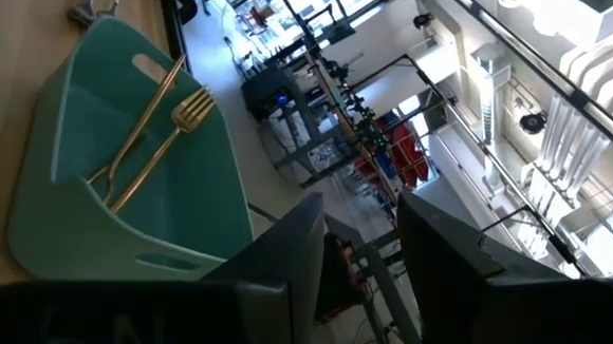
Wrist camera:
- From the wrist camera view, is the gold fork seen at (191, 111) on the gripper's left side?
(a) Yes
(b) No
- a
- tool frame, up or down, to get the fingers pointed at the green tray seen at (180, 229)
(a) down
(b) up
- a
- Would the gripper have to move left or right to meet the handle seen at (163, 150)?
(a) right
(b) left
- b
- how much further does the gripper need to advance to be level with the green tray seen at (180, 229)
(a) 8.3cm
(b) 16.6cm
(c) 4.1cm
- b
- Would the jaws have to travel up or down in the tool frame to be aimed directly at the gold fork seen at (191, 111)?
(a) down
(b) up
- a
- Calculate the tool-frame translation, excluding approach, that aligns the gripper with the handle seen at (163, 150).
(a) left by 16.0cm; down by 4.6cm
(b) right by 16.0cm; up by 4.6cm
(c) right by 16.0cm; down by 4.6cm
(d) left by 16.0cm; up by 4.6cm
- a
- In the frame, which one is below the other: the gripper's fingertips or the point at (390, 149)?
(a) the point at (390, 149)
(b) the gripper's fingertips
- b
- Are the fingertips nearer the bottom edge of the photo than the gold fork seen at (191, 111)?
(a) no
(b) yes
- b
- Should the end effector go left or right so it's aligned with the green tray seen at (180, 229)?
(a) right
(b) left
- b
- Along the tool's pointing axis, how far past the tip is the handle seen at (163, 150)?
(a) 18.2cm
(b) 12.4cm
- a
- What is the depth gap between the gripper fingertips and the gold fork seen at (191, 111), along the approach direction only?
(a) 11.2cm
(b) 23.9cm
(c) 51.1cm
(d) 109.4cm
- b
